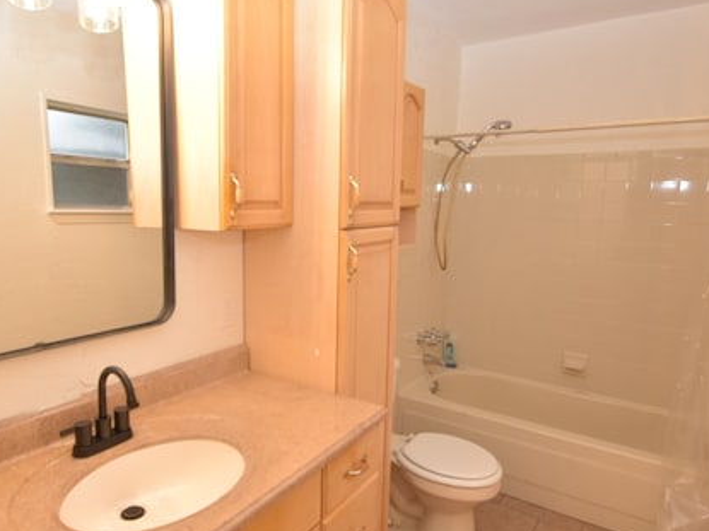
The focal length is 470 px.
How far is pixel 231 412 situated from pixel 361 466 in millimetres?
398

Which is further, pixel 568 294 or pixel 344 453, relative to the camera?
pixel 568 294

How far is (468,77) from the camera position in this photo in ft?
10.3

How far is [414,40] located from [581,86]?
105 centimetres

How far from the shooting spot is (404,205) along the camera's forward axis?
2080 millimetres

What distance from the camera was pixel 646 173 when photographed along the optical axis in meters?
2.77

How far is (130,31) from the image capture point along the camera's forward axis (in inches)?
46.7

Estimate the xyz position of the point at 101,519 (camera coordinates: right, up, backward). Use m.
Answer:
(-0.55, -0.55, -0.95)

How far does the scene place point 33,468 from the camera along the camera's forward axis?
37.1 inches

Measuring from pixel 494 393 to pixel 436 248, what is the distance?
0.99 meters

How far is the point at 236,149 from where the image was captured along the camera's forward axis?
119 cm

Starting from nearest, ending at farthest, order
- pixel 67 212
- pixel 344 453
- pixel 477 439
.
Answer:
pixel 67 212 < pixel 344 453 < pixel 477 439

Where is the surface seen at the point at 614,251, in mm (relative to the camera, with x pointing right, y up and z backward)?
(1427, 79, -2865)

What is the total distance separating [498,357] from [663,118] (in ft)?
5.24

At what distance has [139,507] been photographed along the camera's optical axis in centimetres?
103

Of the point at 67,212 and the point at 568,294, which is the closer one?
the point at 67,212

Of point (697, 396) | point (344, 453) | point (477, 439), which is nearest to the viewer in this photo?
point (344, 453)

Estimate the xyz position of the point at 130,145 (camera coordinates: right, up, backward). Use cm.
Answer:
(-61, 32, -120)

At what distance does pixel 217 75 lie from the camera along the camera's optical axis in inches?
44.6

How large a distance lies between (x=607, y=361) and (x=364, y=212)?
2128 millimetres

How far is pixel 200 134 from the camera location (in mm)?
1181

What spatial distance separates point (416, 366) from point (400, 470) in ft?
2.76

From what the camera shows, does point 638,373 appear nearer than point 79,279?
No
